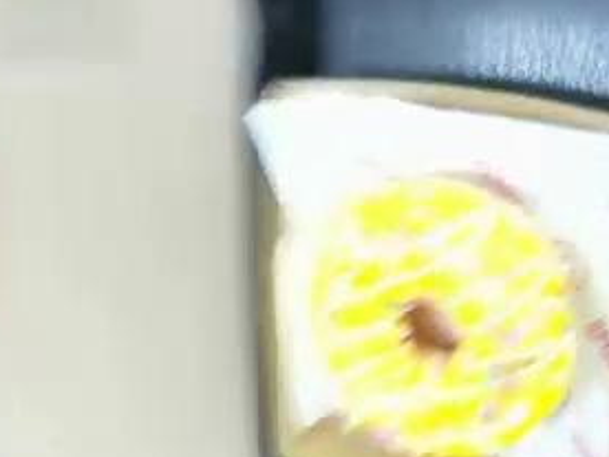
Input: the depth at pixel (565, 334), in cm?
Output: The camera is 22.8 centimeters from pixel (565, 334).
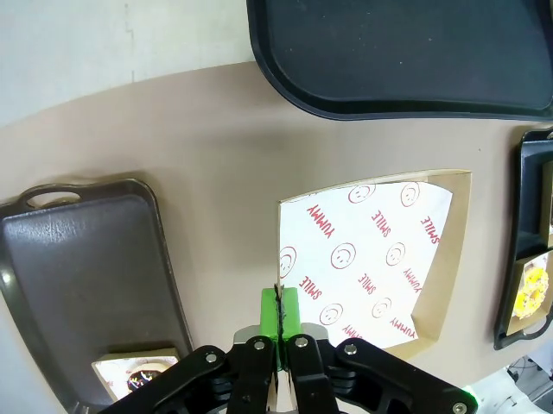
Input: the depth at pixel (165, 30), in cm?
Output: The camera is 29.5 centimeters from pixel (165, 30).
